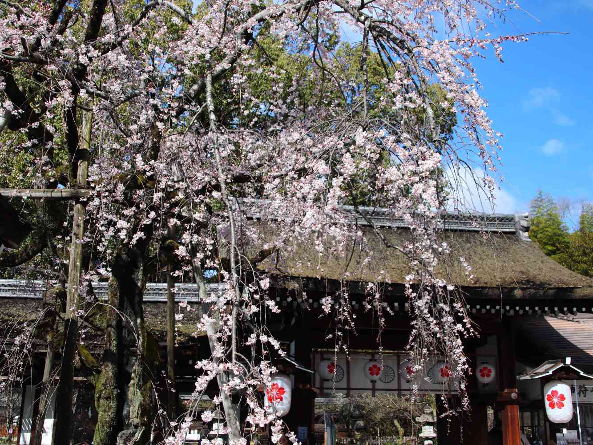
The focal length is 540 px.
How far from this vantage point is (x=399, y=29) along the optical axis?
4776 millimetres

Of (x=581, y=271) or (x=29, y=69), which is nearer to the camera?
(x=29, y=69)

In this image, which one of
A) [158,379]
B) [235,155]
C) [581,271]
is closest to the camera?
[158,379]

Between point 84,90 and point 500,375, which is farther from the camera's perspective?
point 500,375

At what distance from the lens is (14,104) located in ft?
15.8

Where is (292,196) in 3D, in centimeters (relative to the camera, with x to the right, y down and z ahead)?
(-4, -29, 591)

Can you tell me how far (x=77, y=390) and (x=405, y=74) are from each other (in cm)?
1005

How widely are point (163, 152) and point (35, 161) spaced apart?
2090 mm

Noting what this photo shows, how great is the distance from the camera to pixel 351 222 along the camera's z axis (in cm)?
808

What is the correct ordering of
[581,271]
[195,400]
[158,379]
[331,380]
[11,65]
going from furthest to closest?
[581,271], [331,380], [158,379], [11,65], [195,400]

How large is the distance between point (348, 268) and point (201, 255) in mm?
3148

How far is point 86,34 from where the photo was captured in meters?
5.32

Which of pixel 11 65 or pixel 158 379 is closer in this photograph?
pixel 11 65

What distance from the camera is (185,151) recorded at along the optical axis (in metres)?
5.97

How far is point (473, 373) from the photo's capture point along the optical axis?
935cm

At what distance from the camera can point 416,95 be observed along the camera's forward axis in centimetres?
466

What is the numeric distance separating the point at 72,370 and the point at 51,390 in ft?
14.0

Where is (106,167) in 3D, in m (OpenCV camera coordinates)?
(-2.45, -0.71, 6.92)

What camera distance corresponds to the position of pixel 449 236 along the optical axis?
29.4ft

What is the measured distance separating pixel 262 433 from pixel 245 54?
4.77 m

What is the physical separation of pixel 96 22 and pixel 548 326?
30.1 feet

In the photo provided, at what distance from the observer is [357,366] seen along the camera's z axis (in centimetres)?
945

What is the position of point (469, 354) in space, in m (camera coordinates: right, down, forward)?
(3.03, 2.31, 9.45)
